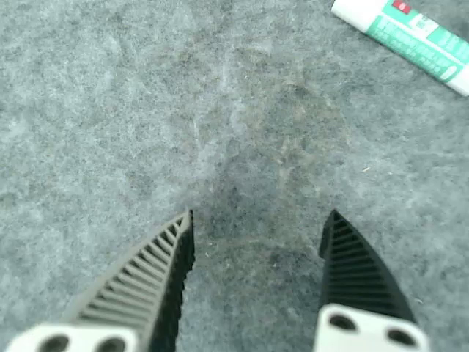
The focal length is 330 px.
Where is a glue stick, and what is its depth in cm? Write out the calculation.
Location: (410, 40)
Opposite edges: (397, 54), (422, 15)
Size in pixels = sqrt((422 - 397)**2 + (54 - 15)**2) = 46 px
True size ~ 2.0 cm
Distance = focal length * true size / size in pixels = 330 * 2.0 / 46 = 14.3 cm
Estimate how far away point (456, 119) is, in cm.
14.4
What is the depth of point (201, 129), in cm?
14.9
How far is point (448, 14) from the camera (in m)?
0.153
